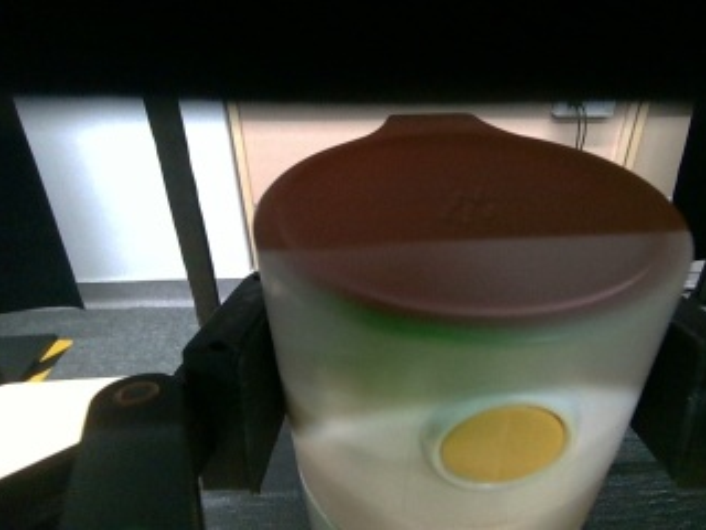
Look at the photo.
So how far away from us is the spot at pixel (89, 506) in this picture (inches)? 2.1 in
Compute the norm of the vector from the spot at pixel (126, 208) to the spot at pixel (40, 226). In inches, please. 11.4 in
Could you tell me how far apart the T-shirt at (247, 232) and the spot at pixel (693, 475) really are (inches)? I don't see any T-shirt in this image.
